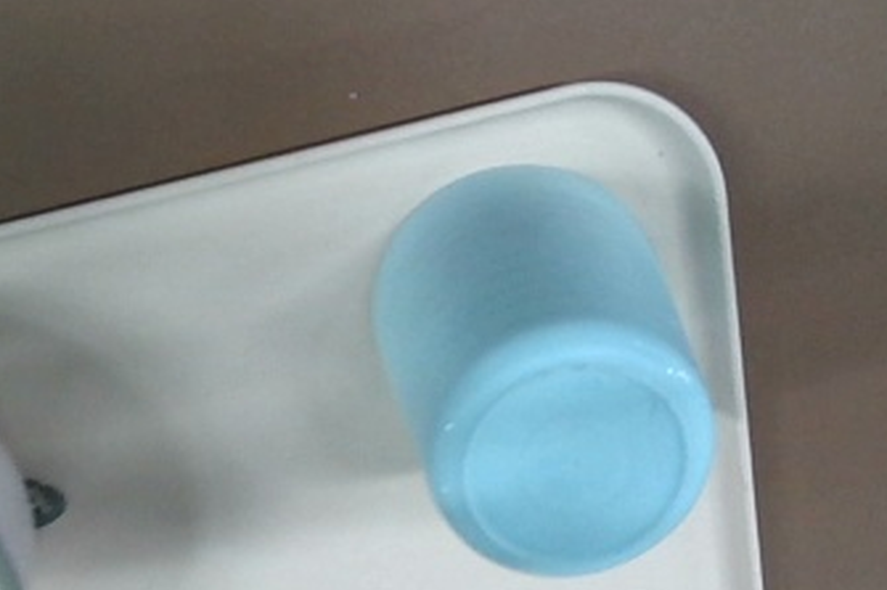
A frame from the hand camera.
What's the range from the camera to the light blue cup at (530, 339)?
Answer:
19.0 cm
How wide does the hand have to open to take the light blue cup at (530, 339)?
Answer:
5.7 cm
